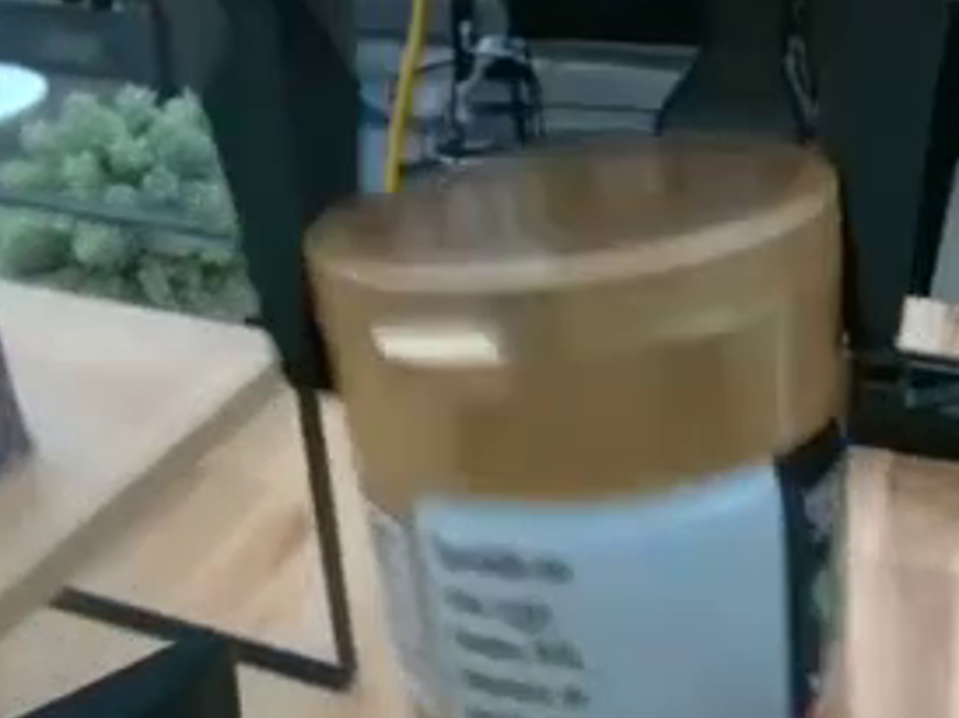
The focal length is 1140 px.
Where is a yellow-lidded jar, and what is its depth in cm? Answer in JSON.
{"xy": [575, 299], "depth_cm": 10.4}
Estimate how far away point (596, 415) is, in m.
0.11
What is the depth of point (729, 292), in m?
0.11
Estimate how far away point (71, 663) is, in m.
0.44
